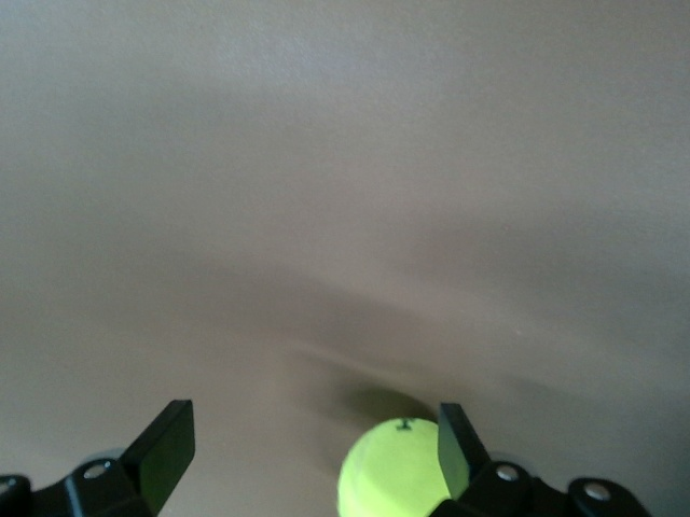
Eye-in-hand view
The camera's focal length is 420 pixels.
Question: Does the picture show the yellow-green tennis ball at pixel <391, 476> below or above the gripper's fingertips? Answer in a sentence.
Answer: The yellow-green tennis ball at pixel <391, 476> appears below the gripper's fingertips in the picture.

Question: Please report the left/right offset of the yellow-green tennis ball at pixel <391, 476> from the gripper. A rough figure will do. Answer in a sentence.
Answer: The left/right gap between the gripper fingers and the yellow-green tennis ball at pixel <391, 476> measures 3 centimeters to the right.

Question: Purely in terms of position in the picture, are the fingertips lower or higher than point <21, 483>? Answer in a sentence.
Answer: In the picture, the fingertips appear higher than point <21, 483>.

